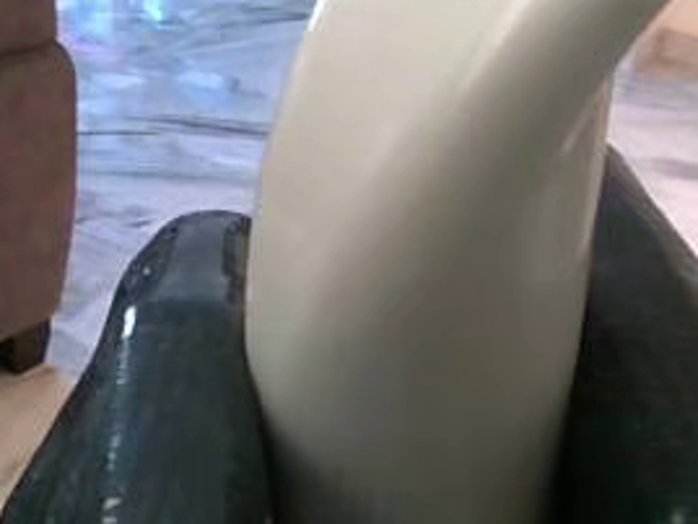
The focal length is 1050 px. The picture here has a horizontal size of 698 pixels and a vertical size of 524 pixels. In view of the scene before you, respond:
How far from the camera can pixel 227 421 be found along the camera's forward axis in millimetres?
65

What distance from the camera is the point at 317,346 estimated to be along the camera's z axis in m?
0.061

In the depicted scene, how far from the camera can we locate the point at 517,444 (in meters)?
0.065

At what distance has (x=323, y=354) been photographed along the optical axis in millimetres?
61

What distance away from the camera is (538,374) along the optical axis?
2.48 inches

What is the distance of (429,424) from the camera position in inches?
2.44

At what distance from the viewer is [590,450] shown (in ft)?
0.219

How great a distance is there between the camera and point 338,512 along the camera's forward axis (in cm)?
6.6

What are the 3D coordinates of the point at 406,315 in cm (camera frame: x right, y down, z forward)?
(0.3, 0.3, 5.9)

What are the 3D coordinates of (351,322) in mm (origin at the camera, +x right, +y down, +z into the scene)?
(0, 3, 60)

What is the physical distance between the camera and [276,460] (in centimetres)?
6.7
